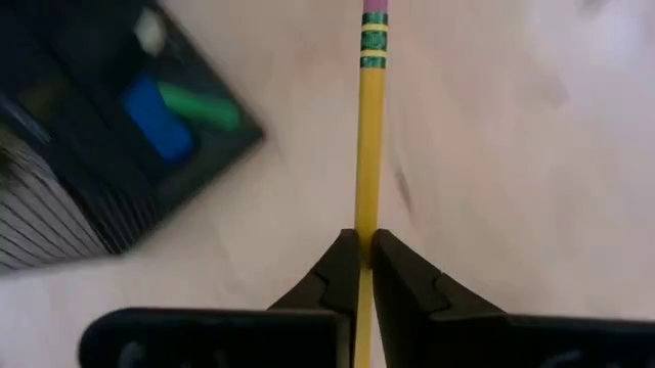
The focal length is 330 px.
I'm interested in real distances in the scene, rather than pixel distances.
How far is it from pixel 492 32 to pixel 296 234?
0.151 metres

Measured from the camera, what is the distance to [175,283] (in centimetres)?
17.9

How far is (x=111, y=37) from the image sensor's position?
18.4 cm

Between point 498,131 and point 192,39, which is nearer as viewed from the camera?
point 498,131

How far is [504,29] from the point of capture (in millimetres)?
176

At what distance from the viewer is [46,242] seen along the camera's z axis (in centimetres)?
18.8

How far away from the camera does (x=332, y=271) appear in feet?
0.239

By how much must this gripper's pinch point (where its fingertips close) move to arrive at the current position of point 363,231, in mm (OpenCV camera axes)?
(0, -6, -11)

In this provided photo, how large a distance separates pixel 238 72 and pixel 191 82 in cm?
2.6

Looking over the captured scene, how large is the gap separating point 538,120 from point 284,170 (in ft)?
0.446

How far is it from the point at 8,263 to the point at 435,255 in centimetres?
24.0

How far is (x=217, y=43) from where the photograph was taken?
0.623ft

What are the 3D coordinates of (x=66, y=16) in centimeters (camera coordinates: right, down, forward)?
(-13.5, -8.8, 16.8)

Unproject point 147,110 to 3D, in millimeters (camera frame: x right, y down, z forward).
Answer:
(-100, -42, 179)

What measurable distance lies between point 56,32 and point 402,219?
201 millimetres

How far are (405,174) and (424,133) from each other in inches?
0.94

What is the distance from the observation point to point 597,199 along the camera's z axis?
164mm

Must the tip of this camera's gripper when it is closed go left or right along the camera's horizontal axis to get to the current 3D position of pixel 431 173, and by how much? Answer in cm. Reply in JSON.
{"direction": "right", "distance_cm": 4.2}

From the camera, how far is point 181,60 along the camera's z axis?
185 mm

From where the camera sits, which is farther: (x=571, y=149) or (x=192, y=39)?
(x=192, y=39)

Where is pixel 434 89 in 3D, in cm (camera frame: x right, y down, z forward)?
(5.6, -5.3, 17.7)

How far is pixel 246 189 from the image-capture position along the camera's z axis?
0.181 metres

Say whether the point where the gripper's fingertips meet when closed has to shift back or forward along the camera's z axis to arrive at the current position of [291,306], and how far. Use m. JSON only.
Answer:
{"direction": "back", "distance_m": 0.051}

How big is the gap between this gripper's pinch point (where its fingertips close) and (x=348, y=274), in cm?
3.8
